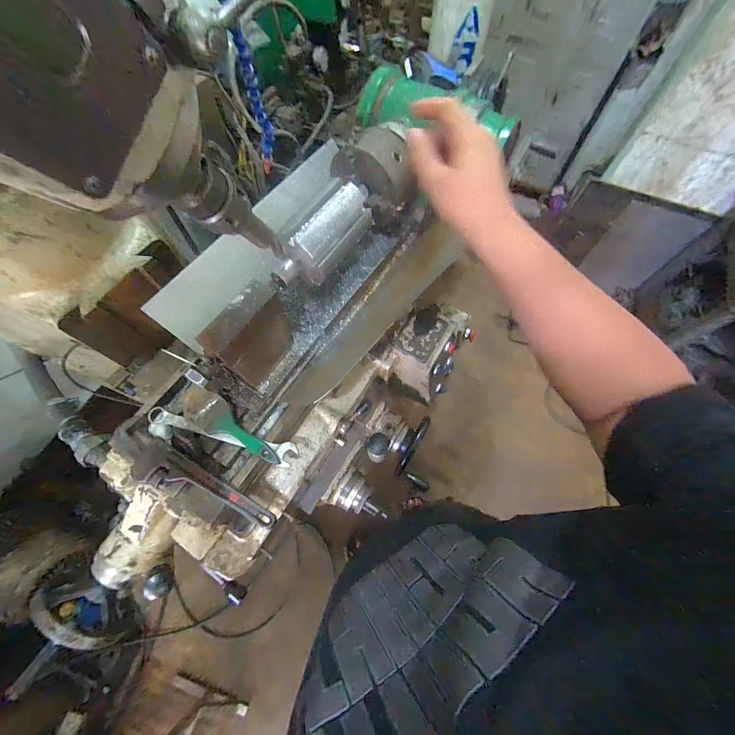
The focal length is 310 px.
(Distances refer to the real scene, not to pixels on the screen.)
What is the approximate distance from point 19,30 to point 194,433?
54.5 centimetres

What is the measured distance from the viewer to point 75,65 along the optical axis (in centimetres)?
15.1

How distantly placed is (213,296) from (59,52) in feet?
1.751

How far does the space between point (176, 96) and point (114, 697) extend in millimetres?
1963

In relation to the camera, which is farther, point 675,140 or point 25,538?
point 675,140

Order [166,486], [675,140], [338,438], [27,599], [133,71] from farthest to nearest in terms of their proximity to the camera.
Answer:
[675,140] → [27,599] → [338,438] → [166,486] → [133,71]

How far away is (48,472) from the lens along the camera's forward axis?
152.9cm

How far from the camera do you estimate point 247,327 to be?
50.6cm

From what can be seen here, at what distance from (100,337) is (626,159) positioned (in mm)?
2788

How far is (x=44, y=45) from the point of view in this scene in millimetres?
141

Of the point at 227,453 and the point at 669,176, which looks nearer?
the point at 227,453

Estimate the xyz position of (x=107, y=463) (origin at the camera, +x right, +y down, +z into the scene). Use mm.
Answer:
(-485, 180, 585)

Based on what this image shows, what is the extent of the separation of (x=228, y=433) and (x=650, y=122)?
8.881 feet

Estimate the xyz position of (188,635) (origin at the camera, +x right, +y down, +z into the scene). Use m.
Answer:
(-0.790, 1.185, 1.387)

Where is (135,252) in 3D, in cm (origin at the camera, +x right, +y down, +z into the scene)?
(-53.0, -26.2, 71.5)

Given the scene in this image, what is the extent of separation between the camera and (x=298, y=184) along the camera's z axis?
2.514 ft

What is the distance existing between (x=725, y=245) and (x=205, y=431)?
2.722 m

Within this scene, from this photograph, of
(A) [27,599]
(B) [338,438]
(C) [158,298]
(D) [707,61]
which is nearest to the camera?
(C) [158,298]

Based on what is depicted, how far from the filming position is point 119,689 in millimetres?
1238

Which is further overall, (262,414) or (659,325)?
(659,325)

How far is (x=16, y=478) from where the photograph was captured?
1.444 metres

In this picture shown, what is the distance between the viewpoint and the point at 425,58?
45.96 inches

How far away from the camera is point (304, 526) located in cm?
145.5
